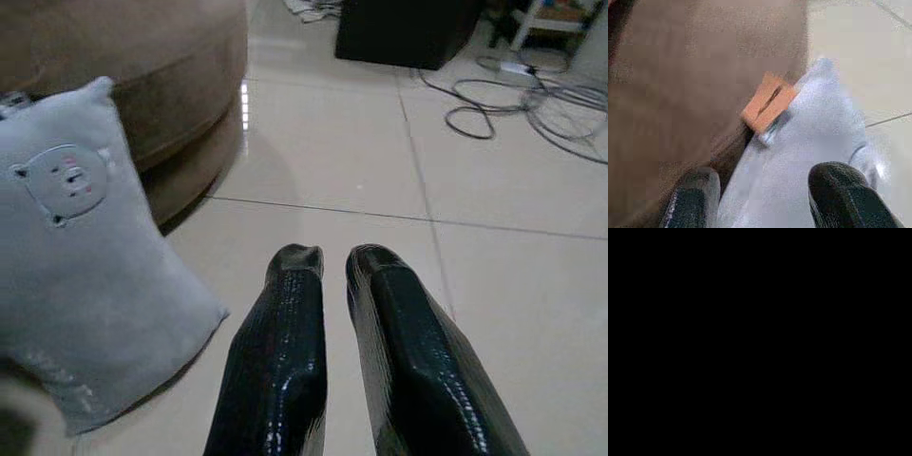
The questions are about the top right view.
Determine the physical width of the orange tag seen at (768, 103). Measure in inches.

The orange tag seen at (768, 103) is approximately 1.9 inches in width.

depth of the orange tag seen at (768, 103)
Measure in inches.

The scene depth at the orange tag seen at (768, 103) is 10.7 inches.

